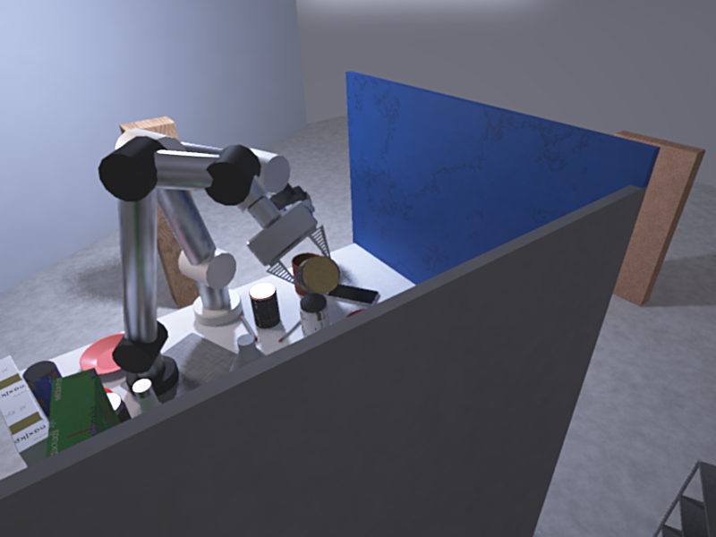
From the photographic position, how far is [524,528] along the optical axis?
134.8 centimetres

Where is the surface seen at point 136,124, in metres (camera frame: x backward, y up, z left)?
(-2.360, 0.721, 1.112)

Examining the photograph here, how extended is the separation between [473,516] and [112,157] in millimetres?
1031

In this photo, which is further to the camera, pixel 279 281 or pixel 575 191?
pixel 279 281

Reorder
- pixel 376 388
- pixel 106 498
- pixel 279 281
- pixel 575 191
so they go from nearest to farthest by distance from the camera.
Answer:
pixel 106 498 → pixel 376 388 → pixel 575 191 → pixel 279 281

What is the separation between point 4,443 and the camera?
6.876ft

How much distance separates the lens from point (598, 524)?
67.71 inches

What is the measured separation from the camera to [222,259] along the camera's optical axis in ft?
4.163

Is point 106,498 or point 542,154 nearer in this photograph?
point 106,498

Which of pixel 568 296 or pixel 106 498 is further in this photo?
pixel 568 296

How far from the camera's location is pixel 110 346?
1271 millimetres

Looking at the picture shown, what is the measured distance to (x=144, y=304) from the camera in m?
1.000

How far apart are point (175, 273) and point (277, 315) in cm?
167.1

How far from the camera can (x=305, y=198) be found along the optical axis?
148.9 cm

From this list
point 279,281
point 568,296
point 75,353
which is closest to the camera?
point 568,296

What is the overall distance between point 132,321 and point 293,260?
1.729ft

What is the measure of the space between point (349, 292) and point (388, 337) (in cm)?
87.6

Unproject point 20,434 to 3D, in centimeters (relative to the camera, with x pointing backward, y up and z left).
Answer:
(-80.0, -28.2, 57.5)

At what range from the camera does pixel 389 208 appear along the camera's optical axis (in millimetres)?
1454

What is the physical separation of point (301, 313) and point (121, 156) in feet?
1.951

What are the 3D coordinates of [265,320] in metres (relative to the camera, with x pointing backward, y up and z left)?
(-1.301, -0.145, 0.256)

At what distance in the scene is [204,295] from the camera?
1.321m

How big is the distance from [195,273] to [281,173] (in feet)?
1.182
